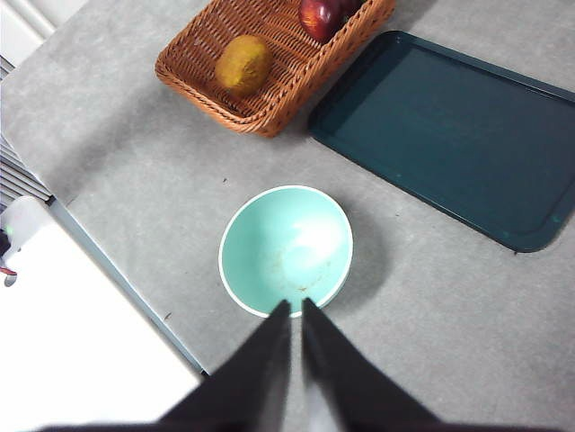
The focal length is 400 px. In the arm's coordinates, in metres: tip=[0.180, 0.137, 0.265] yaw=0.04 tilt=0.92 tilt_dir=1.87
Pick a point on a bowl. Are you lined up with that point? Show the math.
Bowl: pixel (286, 247)
Going straight down, the gripper lands at: (388, 393)
Gap right in the picture ≈ -0.087 m
Gap up in the picture ≈ 0.135 m
Picture right, in the arm's axes = (cos(yaw), sin(yaw)) = (cos(0.04), sin(0.04)) = (0.999, 0.040)
Picture up, in the arm's axes = (-sin(yaw), cos(yaw)) = (-0.040, 0.999)
Move = gap right × picture right + gap up × picture up = -0.087 × (0.999, 0.040) + 0.135 × (-0.040, 0.999) = (-0.092, 0.131) m
Goal = tip + move = (0.180, 0.137) + (-0.092, 0.131) = (0.088, 0.268) m
Distance to move = √((-0.092)² + 0.131²) = 0.160 m
Lined up (within 0.02 m)? 0.160 ≥ 0.02, so no
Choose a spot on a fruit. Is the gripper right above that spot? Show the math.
Fruit: pixel (244, 63)
Going straight down, the gripper lands at: (388, 393)
Gap right in the picture ≈ -0.117 m
Gap up in the picture ≈ 0.334 m
Picture right, in the arm's axes = (cos(yaw), sin(yaw)) = (cos(0.04), sin(0.04)) = (0.999, 0.040)
Picture up, in the arm's axes = (-sin(yaw), cos(yaw)) = (-0.040, 0.999)
Move = gap right × picture right + gap up × picture up = -0.117 × (0.999, 0.040) + 0.334 × (-0.040, 0.999) = (-0.130, 0.329) m
Goal = tip + move = (0.180, 0.137) + (-0.130, 0.329) = (0.050, 0.466) m
Distance to move = √((-0.130)² + 0.329²) = 0.354 m
Lined up (within 0.02 m)? 0.354 ≥ 0.02, so no
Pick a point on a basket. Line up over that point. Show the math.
Basket: pixel (284, 98)
Going straight down, the gripper lands at: (388, 393)
Gap right in the picture ≈ -0.067 m
Gap up in the picture ≈ 0.265 m
Picture right, in the arm's axes = (cos(yaw), sin(yaw)) = (cos(0.04), sin(0.04)) = (0.999, 0.040)
Picture up, in the arm's axes = (-sin(yaw), cos(yaw)) = (-0.040, 0.999)
Move = gap right × picture right + gap up × picture up = -0.067 × (0.999, 0.040) + 0.265 × (-0.040, 0.999) = (-0.078, 0.262) m
Goal = tip + move = (0.180, 0.137) + (-0.078, 0.262) = (0.102, 0.399) m
Distance to move = √((-0.078)² + 0.262²) = 0.273 m
Lined up already (within 0.02 m)? 0.273 ≥ 0.02, so no
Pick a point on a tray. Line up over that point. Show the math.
Tray: pixel (472, 135)
Going straight down, the gripper lands at: (388, 393)
Gap right in the picture ≈ 0.104 m
Gap up in the picture ≈ 0.227 m
Picture right, in the arm's axes = (cos(yaw), sin(yaw)) = (cos(0.04), sin(0.04)) = (0.999, 0.040)
Picture up, in the arm's axes = (-sin(yaw), cos(yaw)) = (-0.040, 0.999)
Move = gap right × picture right + gap up × picture up = 0.104 × (0.999, 0.040) + 0.227 × (-0.040, 0.999) = (0.095, 0.231) m
Goal = tip + move = (0.180, 0.137) + (0.095, 0.231) = (0.275, 0.368) m
Distance to move = √(0.095² + 0.231²) = 0.250 m
Lined up already (within 0.02 m)? 0.250 ≥ 0.02, so no
